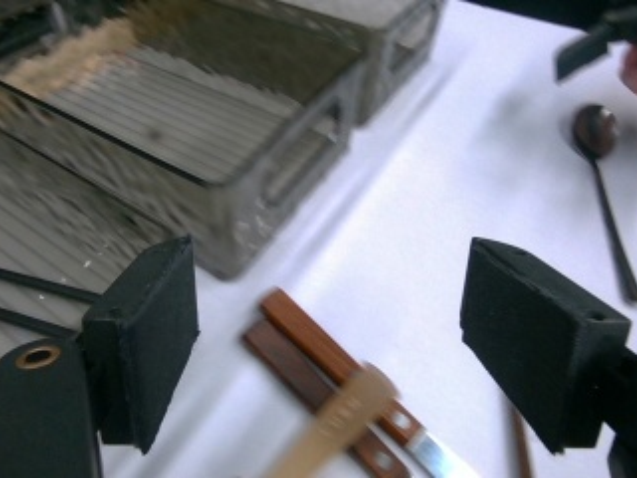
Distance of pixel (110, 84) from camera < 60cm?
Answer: Yep
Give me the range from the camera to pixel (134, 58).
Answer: Looks like 38.4cm.
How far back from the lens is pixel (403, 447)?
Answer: 19.3cm, roughly.
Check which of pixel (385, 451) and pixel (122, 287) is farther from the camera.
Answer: Pixel (385, 451) is further away.
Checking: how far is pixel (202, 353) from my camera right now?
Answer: Its depth is about 21.5cm.
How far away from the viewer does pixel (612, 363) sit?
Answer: Pixel (612, 363) sits about 7.0cm away.
